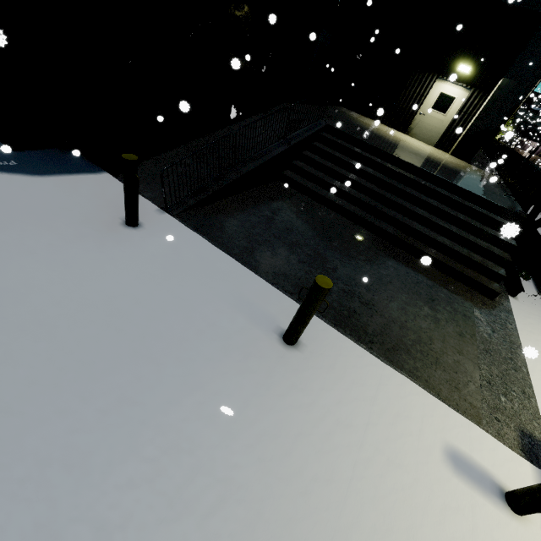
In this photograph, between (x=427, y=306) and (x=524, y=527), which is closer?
(x=524, y=527)

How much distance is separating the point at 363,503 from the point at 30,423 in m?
3.11

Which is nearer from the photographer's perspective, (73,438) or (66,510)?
(66,510)

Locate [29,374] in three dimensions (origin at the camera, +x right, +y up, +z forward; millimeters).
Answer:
(-2283, -987, 2559)

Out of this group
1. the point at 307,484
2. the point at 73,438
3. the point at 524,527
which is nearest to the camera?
the point at 73,438

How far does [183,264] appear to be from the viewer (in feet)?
13.9

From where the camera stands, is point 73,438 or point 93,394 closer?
point 73,438

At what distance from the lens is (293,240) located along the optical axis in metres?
5.89

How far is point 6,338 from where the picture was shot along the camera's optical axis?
273 cm

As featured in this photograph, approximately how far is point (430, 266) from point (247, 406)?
6.12 m

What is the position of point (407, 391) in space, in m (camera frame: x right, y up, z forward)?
(1.90, -1.67, 3.73)

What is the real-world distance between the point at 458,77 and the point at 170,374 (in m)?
15.9

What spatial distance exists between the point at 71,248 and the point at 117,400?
236cm

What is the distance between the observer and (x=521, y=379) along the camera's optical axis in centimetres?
477

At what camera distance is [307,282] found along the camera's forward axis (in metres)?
4.95

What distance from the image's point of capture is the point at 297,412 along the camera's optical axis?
10.1ft

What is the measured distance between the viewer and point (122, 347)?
118 inches

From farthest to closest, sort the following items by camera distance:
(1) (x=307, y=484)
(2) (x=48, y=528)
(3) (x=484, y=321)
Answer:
(3) (x=484, y=321)
(1) (x=307, y=484)
(2) (x=48, y=528)

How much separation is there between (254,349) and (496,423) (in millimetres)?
3669

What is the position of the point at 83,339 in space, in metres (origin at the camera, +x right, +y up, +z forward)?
(-2.04, -0.75, 2.94)

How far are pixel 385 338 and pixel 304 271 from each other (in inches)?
70.9

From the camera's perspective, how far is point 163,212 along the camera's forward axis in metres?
5.11

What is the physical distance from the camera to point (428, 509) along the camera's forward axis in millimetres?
2742
